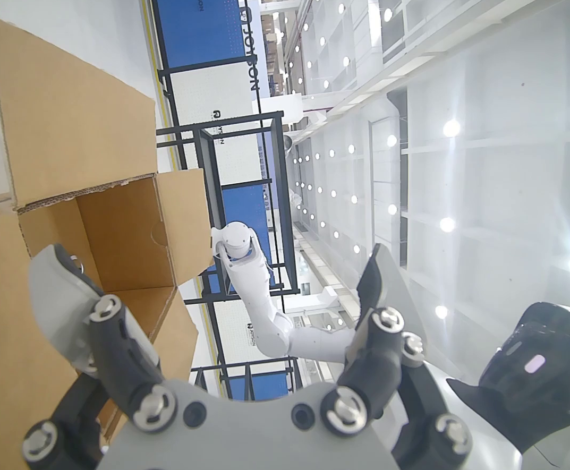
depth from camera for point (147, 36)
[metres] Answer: 2.43 m
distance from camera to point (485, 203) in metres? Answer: 3.90 m
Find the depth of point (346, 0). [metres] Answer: 5.34 m
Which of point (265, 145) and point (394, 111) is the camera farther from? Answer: point (394, 111)
